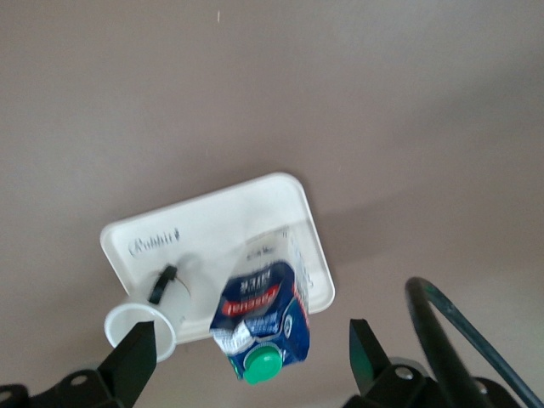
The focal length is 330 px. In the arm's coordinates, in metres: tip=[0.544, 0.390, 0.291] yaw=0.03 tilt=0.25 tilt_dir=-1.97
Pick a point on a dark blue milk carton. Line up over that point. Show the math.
Dark blue milk carton: at (259, 323)
Where the gripper would land: (286, 176)
Error right in the image ≈ -0.010 m
Error up in the image ≈ -0.069 m
Image right, in the arm's axes = (cos(yaw), sin(yaw)) = (cos(0.03), sin(0.03)) = (1.000, 0.030)
Image up, in the arm's axes = (-sin(yaw), cos(yaw)) = (-0.030, 1.000)
Move = error right · image right + error up · image up = -0.010 · (1.000, 0.030) + (-0.069) · (-0.030, 1.000) = (-0.008, -0.069) m
Goal = tip + move = (0.544, 0.390) + (-0.008, -0.069) = (0.536, 0.321) m
Distance to move = √((-0.008)² + (-0.069)²) = 0.069 m
Already lined up (within 0.02 m)? 0.069 ≥ 0.02, so no
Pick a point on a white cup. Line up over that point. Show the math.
White cup: at (167, 314)
Where the gripper would land: (286, 176)
Error right in the image ≈ -0.150 m
Error up in the image ≈ -0.164 m
Image right, in the arm's axes = (cos(yaw), sin(yaw)) = (cos(0.03), sin(0.03)) = (1.000, 0.030)
Image up, in the arm's axes = (-sin(yaw), cos(yaw)) = (-0.030, 1.000)
Move = error right · image right + error up · image up = -0.150 · (1.000, 0.030) + (-0.164) · (-0.030, 1.000) = (-0.145, -0.169) m
Goal = tip + move = (0.544, 0.390) + (-0.145, -0.169) = (0.399, 0.221) m
Distance to move = √((-0.145)² + (-0.169)²) = 0.223 m
Already lined up (within 0.02 m)? 0.223 ≥ 0.02, so no
